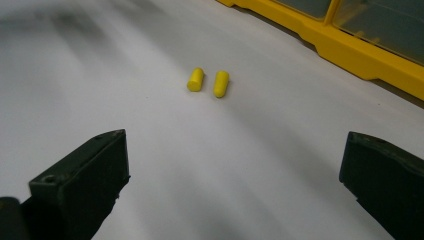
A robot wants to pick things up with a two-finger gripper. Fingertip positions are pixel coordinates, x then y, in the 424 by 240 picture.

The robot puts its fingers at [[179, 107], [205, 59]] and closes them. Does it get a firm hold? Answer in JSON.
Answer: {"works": true}

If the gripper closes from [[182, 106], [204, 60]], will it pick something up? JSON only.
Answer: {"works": true}

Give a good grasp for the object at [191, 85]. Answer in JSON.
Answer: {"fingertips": [[188, 97], [202, 66]]}

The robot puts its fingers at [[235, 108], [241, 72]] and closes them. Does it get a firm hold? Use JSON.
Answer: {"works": false, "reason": "misses"}

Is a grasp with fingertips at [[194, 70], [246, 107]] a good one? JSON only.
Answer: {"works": false, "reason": "slips"}

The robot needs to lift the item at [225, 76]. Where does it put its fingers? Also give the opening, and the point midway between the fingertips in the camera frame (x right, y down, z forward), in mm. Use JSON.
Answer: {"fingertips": [[211, 110], [224, 67]], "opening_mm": 55, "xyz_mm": [7, -30, 200]}

